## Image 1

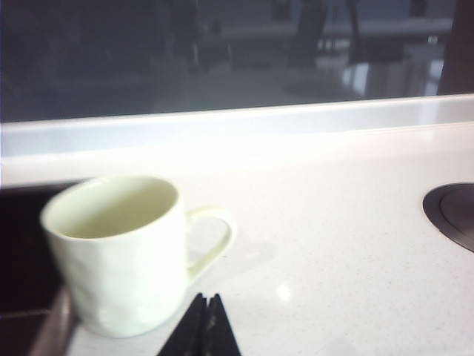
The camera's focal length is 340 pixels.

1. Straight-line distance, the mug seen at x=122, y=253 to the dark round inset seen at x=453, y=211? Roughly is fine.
about 35 centimetres
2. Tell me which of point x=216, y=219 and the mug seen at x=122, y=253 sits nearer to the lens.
the mug seen at x=122, y=253
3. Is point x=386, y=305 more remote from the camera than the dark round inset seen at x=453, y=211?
no
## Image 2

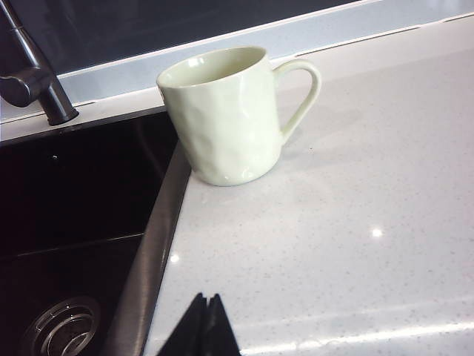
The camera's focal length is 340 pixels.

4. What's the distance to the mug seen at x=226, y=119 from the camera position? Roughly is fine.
about 25 centimetres
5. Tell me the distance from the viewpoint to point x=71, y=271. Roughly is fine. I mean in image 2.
about 55 centimetres
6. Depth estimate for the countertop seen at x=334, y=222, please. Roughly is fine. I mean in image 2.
about 22 centimetres
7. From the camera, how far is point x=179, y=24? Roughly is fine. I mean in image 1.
about 52 centimetres
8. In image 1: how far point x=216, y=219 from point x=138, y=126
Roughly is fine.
about 26 centimetres
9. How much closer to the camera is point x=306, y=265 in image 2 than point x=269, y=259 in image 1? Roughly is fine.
12 centimetres
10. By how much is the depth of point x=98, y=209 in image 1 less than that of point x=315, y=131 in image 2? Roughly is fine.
6 centimetres
